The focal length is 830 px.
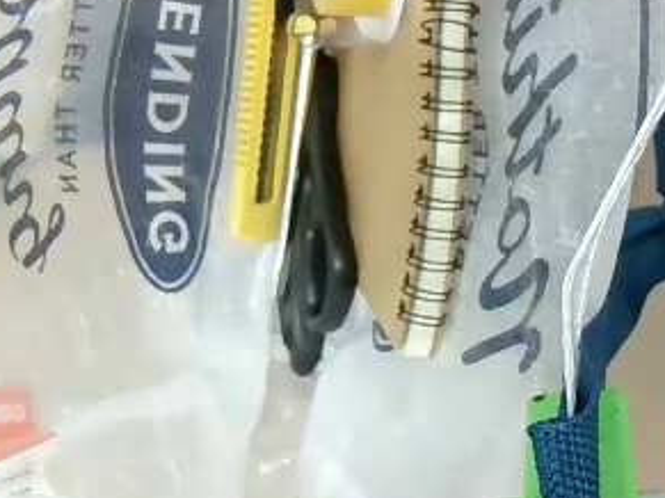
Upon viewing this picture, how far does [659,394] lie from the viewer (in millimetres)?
320

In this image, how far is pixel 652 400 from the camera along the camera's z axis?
321 millimetres

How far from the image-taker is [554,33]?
13.9 cm

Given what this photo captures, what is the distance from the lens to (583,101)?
13.2 centimetres
